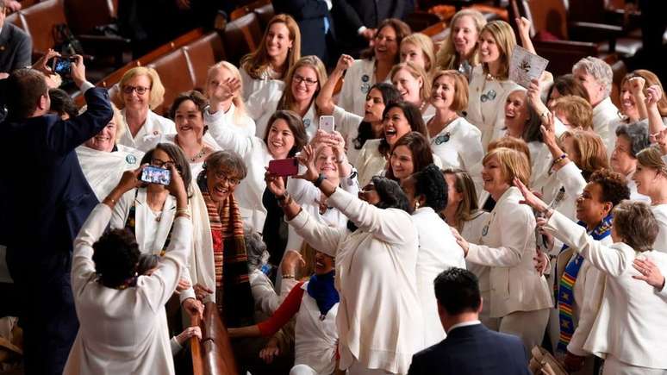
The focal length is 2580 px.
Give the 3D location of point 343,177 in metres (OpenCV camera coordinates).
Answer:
(0.05, -0.05, 11.78)

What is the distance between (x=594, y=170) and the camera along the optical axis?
12.0 metres

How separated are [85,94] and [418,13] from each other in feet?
28.7

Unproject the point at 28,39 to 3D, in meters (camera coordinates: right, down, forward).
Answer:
(-1.59, -0.77, 13.46)

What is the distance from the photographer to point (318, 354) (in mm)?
10359

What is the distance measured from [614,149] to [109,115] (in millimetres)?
3227

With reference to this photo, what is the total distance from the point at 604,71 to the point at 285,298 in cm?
397

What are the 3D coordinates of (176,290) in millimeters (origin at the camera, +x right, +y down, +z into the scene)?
(-604, 394, 9898)

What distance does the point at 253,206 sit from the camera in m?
13.0

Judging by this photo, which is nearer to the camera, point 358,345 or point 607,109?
point 358,345

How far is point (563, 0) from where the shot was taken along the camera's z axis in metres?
19.3

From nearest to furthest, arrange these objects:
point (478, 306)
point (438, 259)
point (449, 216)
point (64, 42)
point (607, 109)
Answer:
point (478, 306) → point (438, 259) → point (449, 216) → point (607, 109) → point (64, 42)

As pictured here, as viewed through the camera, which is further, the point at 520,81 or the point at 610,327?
the point at 520,81

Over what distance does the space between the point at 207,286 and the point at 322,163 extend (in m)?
1.20

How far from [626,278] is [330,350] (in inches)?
51.4

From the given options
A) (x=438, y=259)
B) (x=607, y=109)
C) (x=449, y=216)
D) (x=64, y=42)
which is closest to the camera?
(x=438, y=259)

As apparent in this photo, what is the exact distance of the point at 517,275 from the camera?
11.3 m

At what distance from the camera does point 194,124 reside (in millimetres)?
12516

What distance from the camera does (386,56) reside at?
604 inches

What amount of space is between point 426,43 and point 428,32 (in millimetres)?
2480

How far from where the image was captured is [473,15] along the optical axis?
1532 cm

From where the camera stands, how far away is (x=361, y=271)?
9297 millimetres

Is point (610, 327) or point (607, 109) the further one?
point (607, 109)
